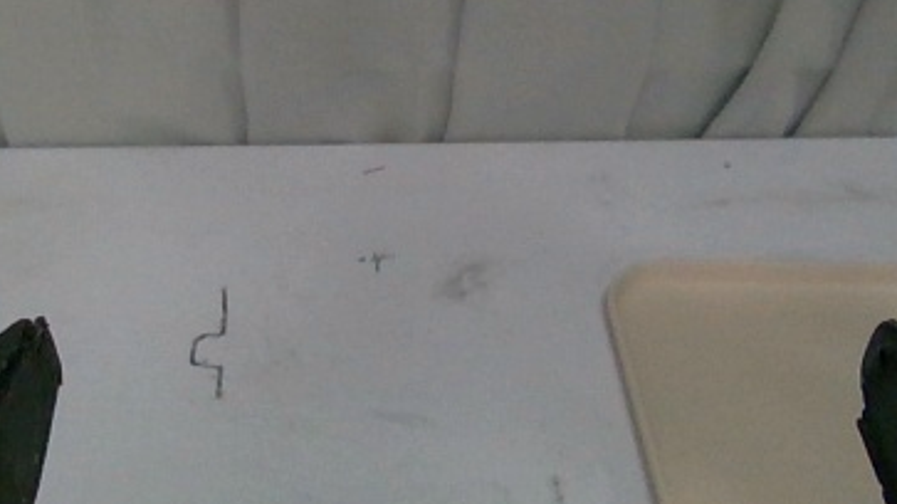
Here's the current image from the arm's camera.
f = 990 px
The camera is 0.321 meters above the table.
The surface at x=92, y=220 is 0.000 meters above the table.
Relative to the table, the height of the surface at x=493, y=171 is 0.000 meters.
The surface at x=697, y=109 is 0.029 meters above the table.
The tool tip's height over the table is 0.252 meters.
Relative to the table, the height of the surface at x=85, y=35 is 0.089 meters.
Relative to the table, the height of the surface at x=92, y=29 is 0.094 meters.
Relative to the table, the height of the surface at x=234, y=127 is 0.020 meters.
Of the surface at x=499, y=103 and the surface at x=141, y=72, the surface at x=141, y=72 is higher.
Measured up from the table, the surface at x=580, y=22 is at 0.097 meters.
